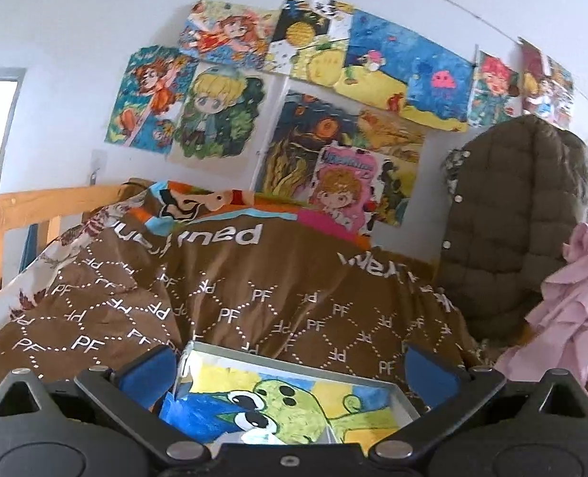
> Which of the spot at pixel x=209, y=329 and the spot at pixel x=536, y=409 is the camera farther from?
spot at pixel x=209, y=329
> Which of the spot at pixel x=228, y=19 and the spot at pixel x=3, y=359 is the camera farther from?
spot at pixel x=228, y=19
> What is the distance between the spot at pixel x=228, y=19 and the spot at pixel x=149, y=68, measured point to point (m)? Round it. Digits only.
0.32
> How far off is the spot at pixel x=256, y=57 from whoever took this picture (m)? Round it. Digits only.
1.10
